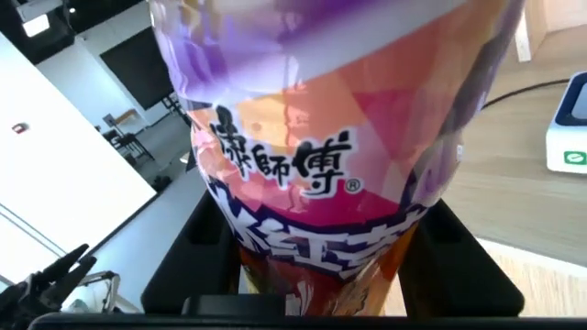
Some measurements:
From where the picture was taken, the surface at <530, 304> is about 24.1 cm away.
